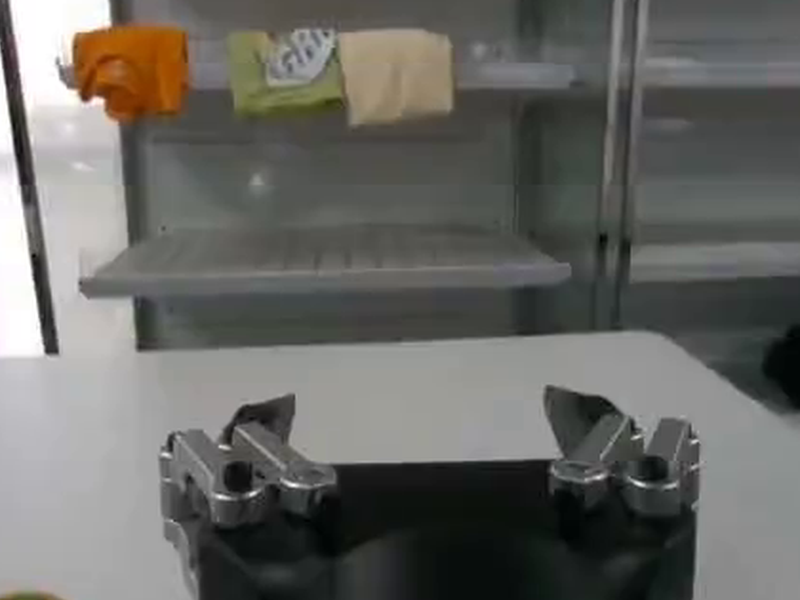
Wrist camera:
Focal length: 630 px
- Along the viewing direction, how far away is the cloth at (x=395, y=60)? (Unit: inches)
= 43.0
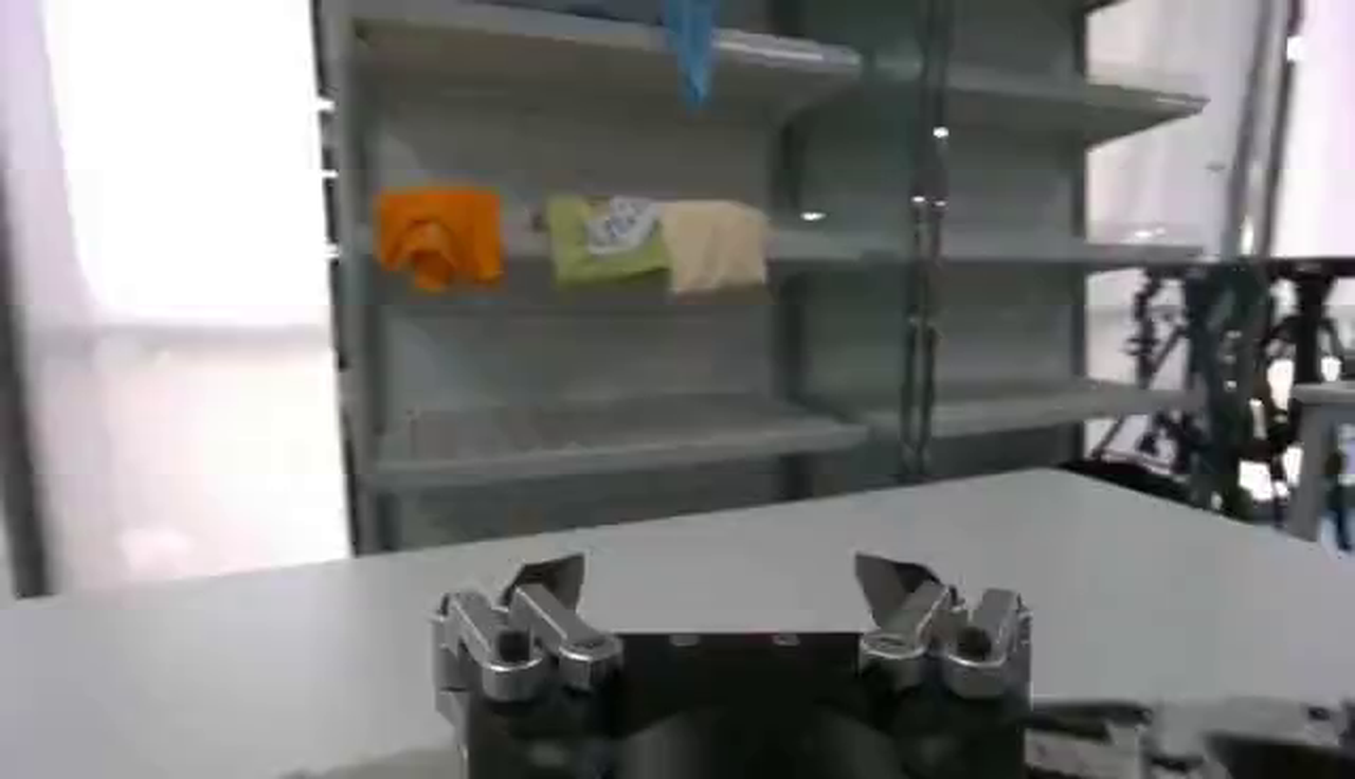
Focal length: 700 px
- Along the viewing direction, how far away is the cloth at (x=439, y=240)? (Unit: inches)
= 41.2
